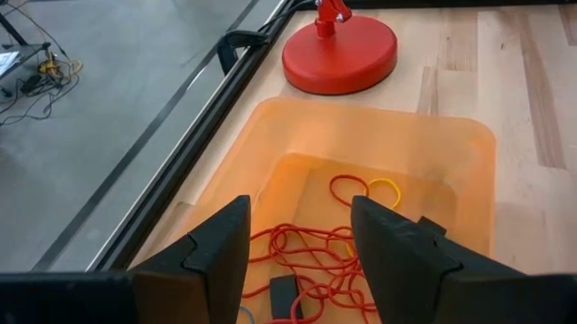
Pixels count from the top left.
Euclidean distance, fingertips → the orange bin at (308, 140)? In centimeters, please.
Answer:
20.5cm
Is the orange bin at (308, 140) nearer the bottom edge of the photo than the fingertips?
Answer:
no
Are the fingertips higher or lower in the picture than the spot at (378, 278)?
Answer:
higher
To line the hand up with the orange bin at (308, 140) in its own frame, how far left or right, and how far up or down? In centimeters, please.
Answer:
right 2.3cm, down 3.7cm
